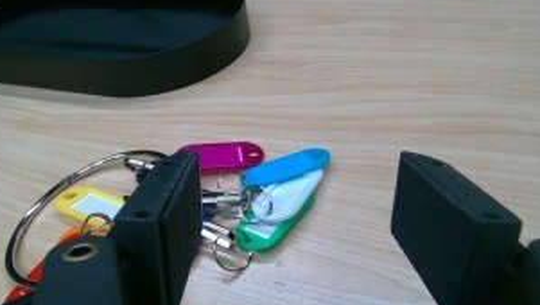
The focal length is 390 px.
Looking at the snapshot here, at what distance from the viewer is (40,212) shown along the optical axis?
0.661 ft

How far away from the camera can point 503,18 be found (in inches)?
11.89

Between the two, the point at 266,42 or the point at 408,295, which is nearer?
the point at 408,295

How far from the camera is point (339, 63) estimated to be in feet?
0.92

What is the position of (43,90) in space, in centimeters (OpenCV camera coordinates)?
(-17.4, -4.8, 29.9)

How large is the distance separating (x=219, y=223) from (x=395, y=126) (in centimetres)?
11.3

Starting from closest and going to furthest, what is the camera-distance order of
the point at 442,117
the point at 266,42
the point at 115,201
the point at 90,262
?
the point at 90,262, the point at 115,201, the point at 442,117, the point at 266,42

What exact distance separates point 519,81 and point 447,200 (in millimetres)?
205

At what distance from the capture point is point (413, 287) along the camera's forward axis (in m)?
0.15

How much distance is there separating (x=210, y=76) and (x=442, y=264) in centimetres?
23.3

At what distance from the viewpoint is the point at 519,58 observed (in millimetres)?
258

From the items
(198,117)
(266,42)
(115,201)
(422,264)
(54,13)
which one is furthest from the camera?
(54,13)

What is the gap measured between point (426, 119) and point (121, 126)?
0.19 meters

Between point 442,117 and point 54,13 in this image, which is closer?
point 442,117

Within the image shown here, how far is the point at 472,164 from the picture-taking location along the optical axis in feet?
0.63

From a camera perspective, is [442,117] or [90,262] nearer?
[90,262]

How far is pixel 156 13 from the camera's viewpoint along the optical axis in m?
0.39

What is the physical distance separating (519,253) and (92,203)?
0.603 feet

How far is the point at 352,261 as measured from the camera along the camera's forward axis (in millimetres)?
160

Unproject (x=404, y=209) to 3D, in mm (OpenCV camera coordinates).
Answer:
(33, 14, 97)

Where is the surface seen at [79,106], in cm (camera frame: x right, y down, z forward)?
(-13.5, -3.2, 27.5)

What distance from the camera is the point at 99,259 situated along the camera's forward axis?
6.5 centimetres

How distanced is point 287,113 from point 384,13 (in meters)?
0.15
